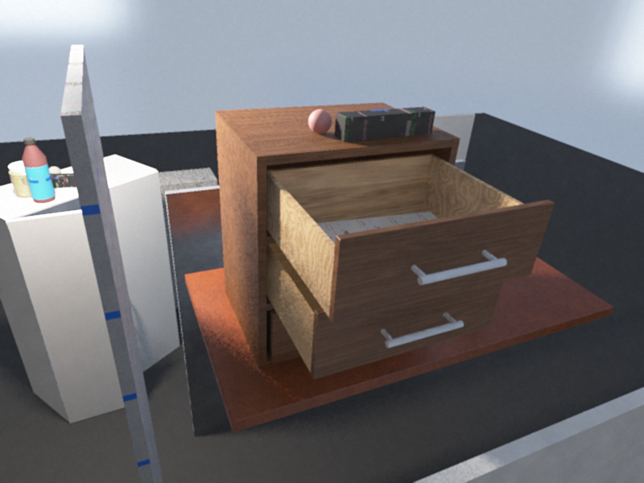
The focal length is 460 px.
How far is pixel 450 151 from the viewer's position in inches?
35.07

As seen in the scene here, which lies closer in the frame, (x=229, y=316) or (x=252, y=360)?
(x=252, y=360)

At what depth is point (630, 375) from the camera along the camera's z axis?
2.21 meters

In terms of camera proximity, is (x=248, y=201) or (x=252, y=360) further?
(x=252, y=360)

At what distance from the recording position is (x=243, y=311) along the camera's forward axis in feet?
3.31

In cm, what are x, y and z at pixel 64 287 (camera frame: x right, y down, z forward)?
(-85.4, 15.4, 153.8)

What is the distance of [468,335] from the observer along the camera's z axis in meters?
1.09

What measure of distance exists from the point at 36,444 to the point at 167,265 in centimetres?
80.8

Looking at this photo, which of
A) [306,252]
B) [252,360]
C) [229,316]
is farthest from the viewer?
[229,316]

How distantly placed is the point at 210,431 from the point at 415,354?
113.0 cm

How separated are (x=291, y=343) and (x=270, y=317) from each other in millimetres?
82

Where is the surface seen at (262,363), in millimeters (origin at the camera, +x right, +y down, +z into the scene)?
(-122, 251, 951)

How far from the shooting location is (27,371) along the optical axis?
1.86 metres

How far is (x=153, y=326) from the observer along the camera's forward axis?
2017 millimetres

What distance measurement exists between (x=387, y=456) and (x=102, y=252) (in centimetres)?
152.1

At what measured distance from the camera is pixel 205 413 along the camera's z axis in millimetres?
1750

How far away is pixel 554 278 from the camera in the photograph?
132.5cm

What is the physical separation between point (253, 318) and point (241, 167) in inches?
12.06

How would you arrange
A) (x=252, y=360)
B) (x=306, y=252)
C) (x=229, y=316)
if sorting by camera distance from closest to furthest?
1. (x=306, y=252)
2. (x=252, y=360)
3. (x=229, y=316)

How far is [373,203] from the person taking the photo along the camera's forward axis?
0.92 metres

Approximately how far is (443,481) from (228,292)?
758 millimetres

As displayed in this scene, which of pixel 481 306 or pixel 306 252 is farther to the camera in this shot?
pixel 481 306

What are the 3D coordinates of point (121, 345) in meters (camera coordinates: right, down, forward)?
(-0.284, 0.148, 0.656)
